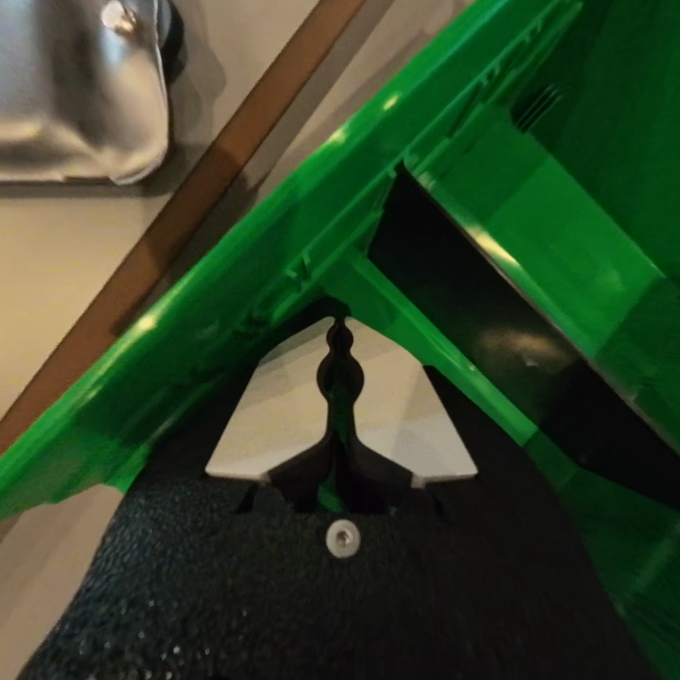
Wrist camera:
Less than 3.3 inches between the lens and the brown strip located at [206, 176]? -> Nope
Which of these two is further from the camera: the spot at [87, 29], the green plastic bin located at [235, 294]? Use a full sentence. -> Between the spot at [87, 29] and the green plastic bin located at [235, 294], the one lying at greater depth is the spot at [87, 29].
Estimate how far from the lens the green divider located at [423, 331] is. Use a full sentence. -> Relative to the camera, the green divider located at [423, 331] sits at a depth of 6.7 inches.
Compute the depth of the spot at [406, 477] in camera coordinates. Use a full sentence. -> As far as I can tell, the spot at [406, 477] is 2.5 inches from the camera.
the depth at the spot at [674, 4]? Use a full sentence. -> Looking through the camera, the spot at [674, 4] is about 4.5 inches away.
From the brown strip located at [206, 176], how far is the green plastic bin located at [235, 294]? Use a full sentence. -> Taking depth into account, the brown strip located at [206, 176] and the green plastic bin located at [235, 294] are 4.0 inches apart.
